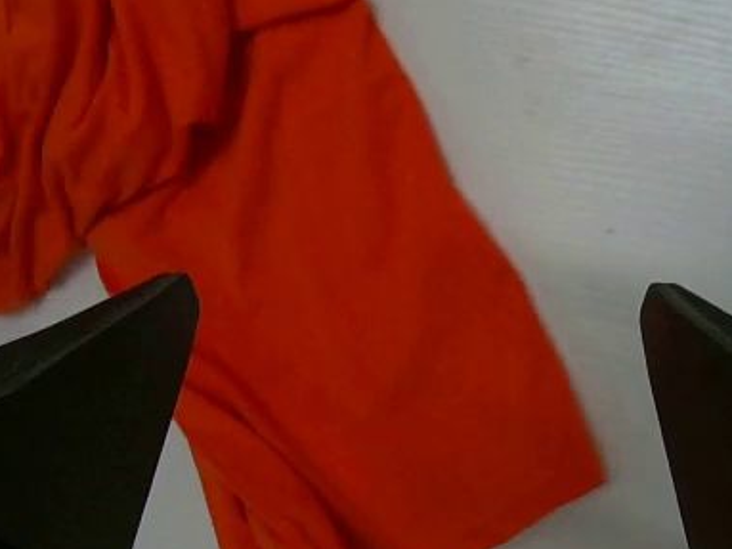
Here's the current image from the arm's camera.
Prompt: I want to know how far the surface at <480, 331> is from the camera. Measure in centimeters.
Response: 31.0 cm

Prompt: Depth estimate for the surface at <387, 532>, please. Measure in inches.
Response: 13.2 in

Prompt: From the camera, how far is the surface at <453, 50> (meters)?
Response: 0.311 m

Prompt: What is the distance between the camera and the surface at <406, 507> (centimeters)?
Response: 32.9 cm

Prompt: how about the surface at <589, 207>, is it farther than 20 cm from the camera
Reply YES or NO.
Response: YES

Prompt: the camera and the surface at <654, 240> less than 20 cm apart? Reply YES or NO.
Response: NO

